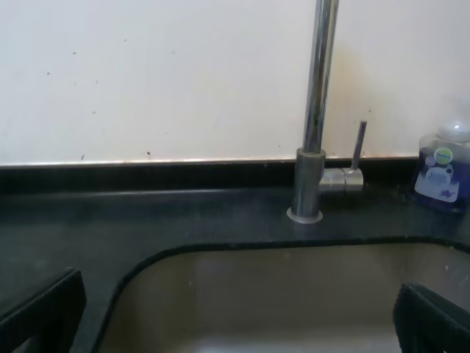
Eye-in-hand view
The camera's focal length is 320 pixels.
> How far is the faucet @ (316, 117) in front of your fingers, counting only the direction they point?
12.4 in
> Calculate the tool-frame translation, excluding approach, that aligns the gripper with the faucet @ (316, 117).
3.5 in right / 1.7 in down
